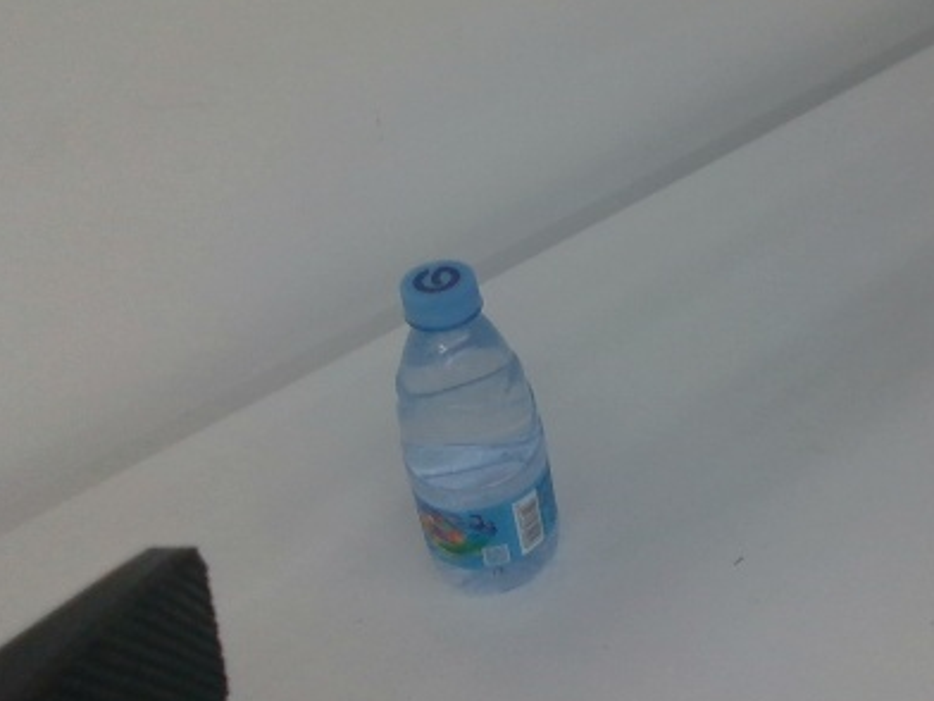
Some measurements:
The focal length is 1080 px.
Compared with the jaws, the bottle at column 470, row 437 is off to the left.
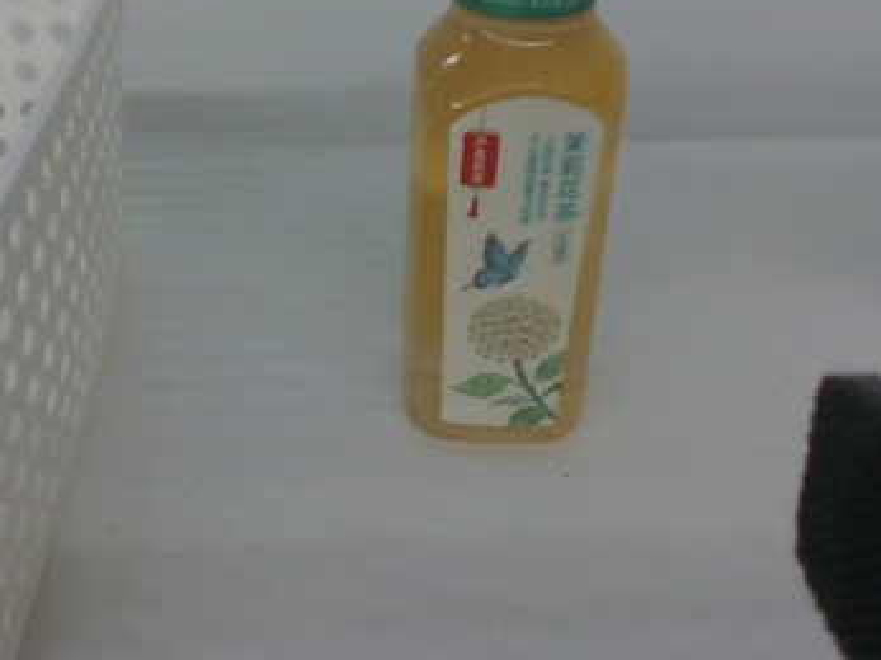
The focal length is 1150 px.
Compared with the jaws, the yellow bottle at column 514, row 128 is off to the right.
